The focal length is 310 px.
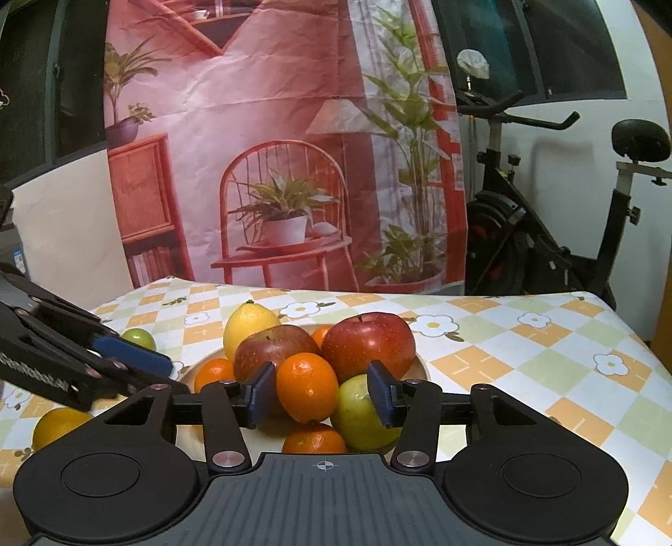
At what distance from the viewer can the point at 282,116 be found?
33.23 inches

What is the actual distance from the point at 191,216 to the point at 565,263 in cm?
110.1

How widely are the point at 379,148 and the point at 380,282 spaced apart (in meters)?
0.47

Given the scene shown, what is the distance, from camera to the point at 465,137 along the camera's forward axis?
1.08m

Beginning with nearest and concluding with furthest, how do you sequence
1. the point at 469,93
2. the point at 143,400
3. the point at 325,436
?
the point at 143,400 < the point at 325,436 < the point at 469,93

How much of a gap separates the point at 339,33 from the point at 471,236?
37.25 inches

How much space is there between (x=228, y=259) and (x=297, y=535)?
954 mm

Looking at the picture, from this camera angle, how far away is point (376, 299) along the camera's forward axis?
1.385ft

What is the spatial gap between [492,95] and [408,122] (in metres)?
0.78

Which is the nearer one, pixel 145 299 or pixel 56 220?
pixel 145 299

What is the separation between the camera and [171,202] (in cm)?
82.6

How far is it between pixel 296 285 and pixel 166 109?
0.71 metres

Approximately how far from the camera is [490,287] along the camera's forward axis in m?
1.17

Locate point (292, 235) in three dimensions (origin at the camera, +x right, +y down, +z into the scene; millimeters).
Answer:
(-92, -182, 972)

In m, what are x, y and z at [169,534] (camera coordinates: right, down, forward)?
(-0.024, 0.037, 0.033)

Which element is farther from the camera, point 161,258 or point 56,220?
point 56,220

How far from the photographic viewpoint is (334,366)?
0.670 feet

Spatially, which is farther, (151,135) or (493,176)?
(493,176)

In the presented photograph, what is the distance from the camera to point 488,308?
13.67 inches

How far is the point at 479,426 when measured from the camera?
65 mm

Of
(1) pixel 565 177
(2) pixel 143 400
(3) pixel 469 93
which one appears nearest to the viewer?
(2) pixel 143 400

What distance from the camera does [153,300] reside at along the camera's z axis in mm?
542

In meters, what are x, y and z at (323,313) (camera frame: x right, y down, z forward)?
(0.002, 0.025, 0.401)
